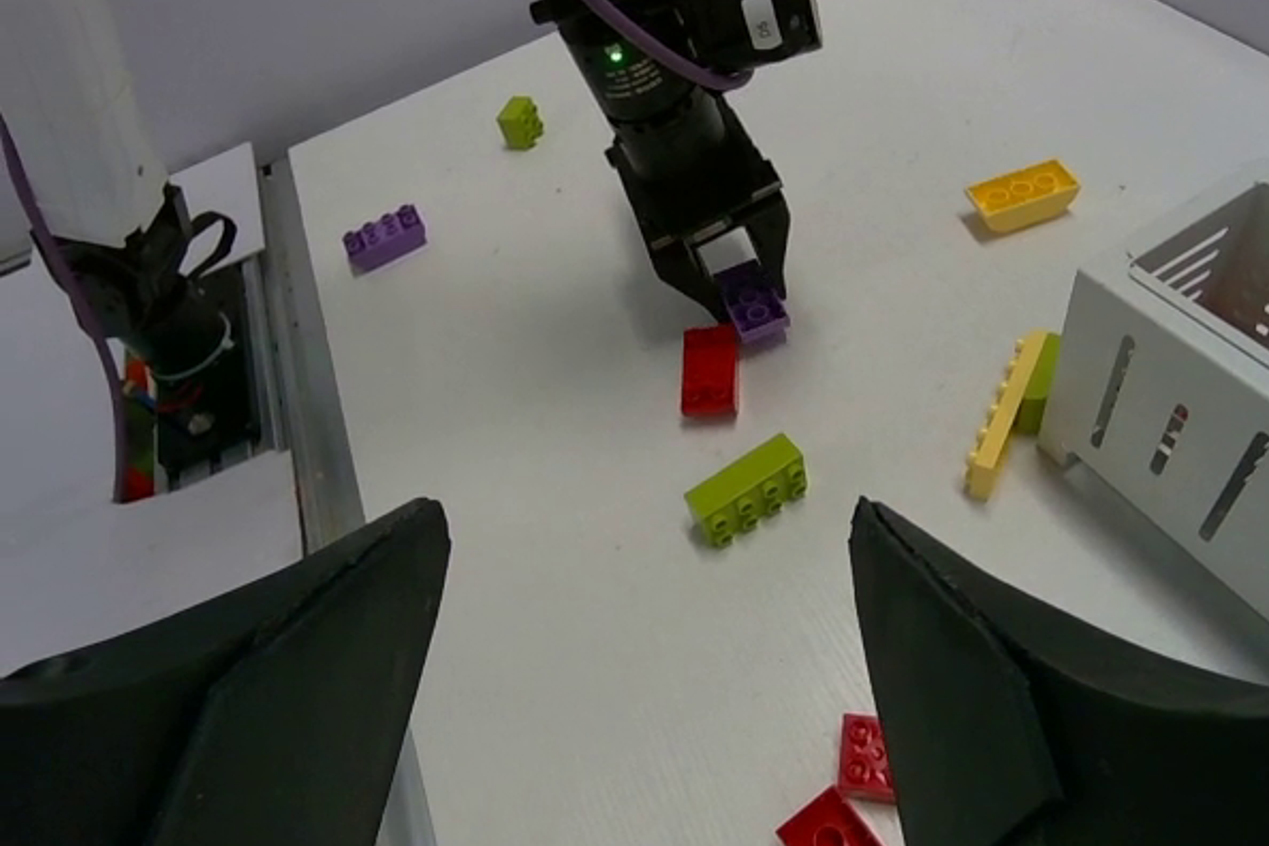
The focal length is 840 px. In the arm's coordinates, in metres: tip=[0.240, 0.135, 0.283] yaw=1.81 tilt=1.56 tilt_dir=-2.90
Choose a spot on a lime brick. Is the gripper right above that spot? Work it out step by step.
Lime brick: at (748, 488)
Spot straight below the gripper: (780, 840)
Offset right in the image: about -0.005 m
Offset up in the image: about 0.166 m
Image right, in the arm's axes = (cos(yaw), sin(yaw)) = (cos(1.81), sin(1.81)) = (-0.237, 0.972)
Image up, in the arm's axes = (-sin(yaw), cos(yaw)) = (-0.972, -0.237)
Move = offset right * image right + offset up * image up = -0.005 * (-0.237, 0.972) + 0.166 * (-0.972, -0.237) = (-0.160, -0.044) m
Goal = tip + move = (0.240, 0.135) + (-0.160, -0.044) = (0.080, 0.091) m
Distance to move = sqrt((-0.160)^2 + (-0.044)^2) = 0.166 m
Lined up (within 0.02 m)? 0.166 >= 0.02, so no
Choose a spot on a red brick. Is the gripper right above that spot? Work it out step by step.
Red brick: at (712, 370)
Spot straight below the gripper: (780, 840)
Offset right in the image: about -0.024 m
Offset up in the image: about 0.260 m
Image right, in the arm's axes = (cos(yaw), sin(yaw)) = (cos(1.81), sin(1.81)) = (-0.237, 0.972)
Image up, in the arm's axes = (-sin(yaw), cos(yaw)) = (-0.972, -0.237)
Move = offset right * image right + offset up * image up = -0.024 * (-0.237, 0.972) + 0.260 * (-0.972, -0.237) = (-0.247, -0.085) m
Goal = tip + move = (0.240, 0.135) + (-0.247, -0.085) = (-0.007, 0.050) m
Distance to move = sqrt((-0.247)^2 + (-0.085)^2) = 0.261 m
Lined up (within 0.02 m)? 0.261 >= 0.02, so no
